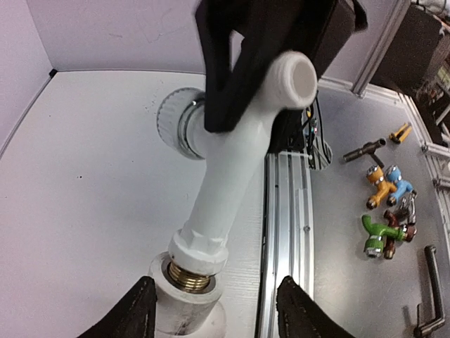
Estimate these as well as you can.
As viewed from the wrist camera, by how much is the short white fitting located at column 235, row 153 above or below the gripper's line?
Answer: 55 millimetres up.
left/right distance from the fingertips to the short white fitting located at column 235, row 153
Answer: 5 millimetres right.
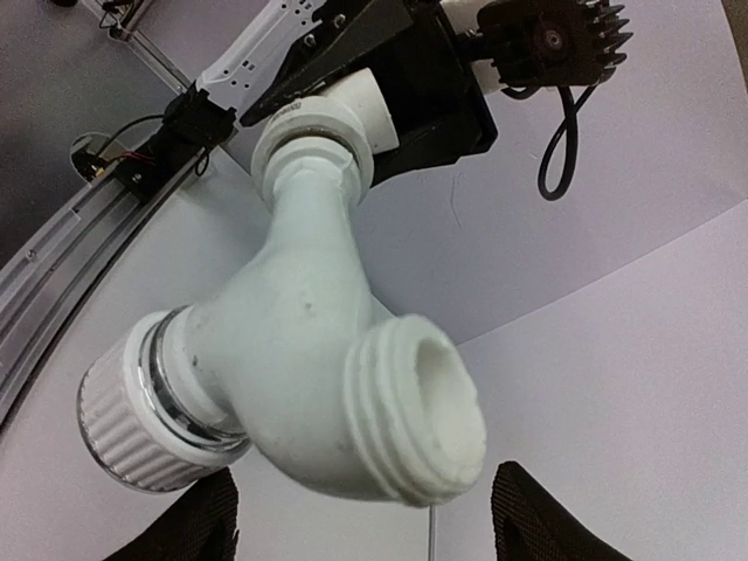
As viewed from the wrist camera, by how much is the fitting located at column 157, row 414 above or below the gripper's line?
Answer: 35 millimetres up.
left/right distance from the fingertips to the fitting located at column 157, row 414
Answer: 42 millimetres left.
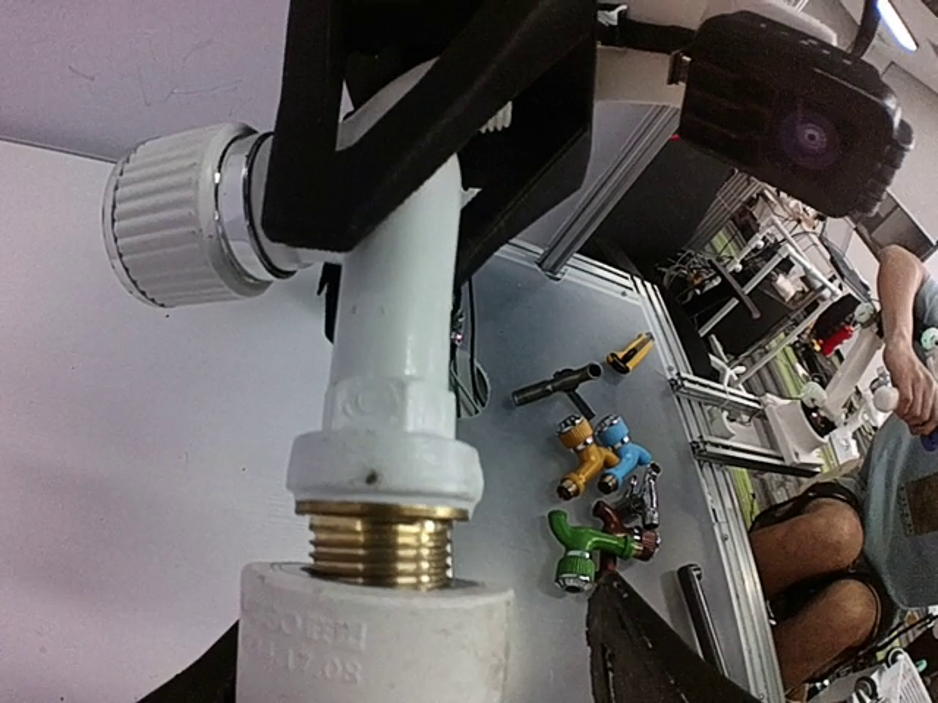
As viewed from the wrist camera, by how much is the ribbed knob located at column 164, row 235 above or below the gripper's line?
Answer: 72 millimetres up.
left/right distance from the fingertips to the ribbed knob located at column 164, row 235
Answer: 51 millimetres left.
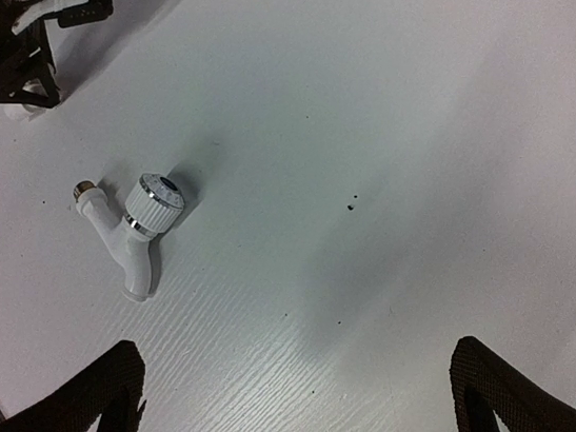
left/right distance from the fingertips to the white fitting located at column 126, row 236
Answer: 123 millimetres left.
